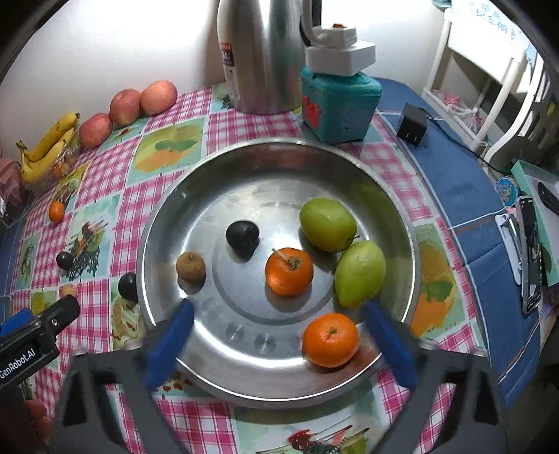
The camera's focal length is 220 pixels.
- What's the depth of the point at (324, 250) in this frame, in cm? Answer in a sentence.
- The range from the camera to the point at (324, 250) is 17.0 centimeters.
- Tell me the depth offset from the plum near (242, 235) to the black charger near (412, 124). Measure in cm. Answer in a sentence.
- The black charger near (412, 124) sits deeper in the scene than the plum near (242, 235), by 5.3 centimeters.
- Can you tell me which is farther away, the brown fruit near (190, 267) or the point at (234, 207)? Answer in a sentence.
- Between the brown fruit near (190, 267) and the point at (234, 207), the object deeper in the scene is the point at (234, 207).
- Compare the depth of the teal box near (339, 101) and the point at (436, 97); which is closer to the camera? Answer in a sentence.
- The teal box near (339, 101) and the point at (436, 97) differ in depth, and the closer of them is the teal box near (339, 101).
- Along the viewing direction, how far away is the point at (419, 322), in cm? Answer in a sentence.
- Along the camera's viewing axis, the point at (419, 322) is 15.3 centimeters out.
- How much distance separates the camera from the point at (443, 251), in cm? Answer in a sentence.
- From the viewpoint of this photo, the point at (443, 251) is 18.0 centimeters away.
